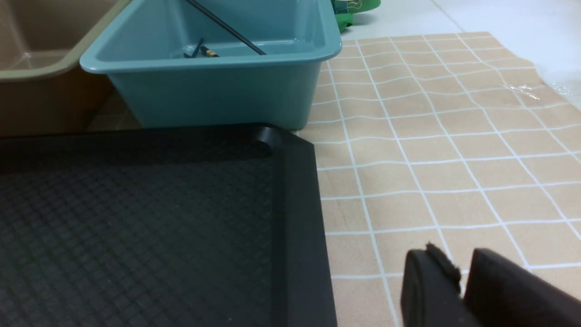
Quick one: depth of the spot at (x=248, y=68) (m)? Answer in JSON.
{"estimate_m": 0.354}
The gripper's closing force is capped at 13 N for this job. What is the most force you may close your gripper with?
I may close my gripper with at most 13 N.
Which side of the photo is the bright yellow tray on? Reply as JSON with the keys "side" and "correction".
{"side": "left", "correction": "The tray is black, not bright yellow."}
Which of the two, the point near (x=521, y=27) or the spot at (x=475, y=211), is further from the camera? Answer in JSON.
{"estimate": "point near (x=521, y=27)"}
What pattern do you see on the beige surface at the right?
A grid of pale lines
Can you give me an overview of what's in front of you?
A black tray fills the lower left, with a teal bin and part of a brown bin behind it. They are on a beige surface with a pale grid, and part of something green shows at the top. Dark gripper fingers are visible at the bottom right.
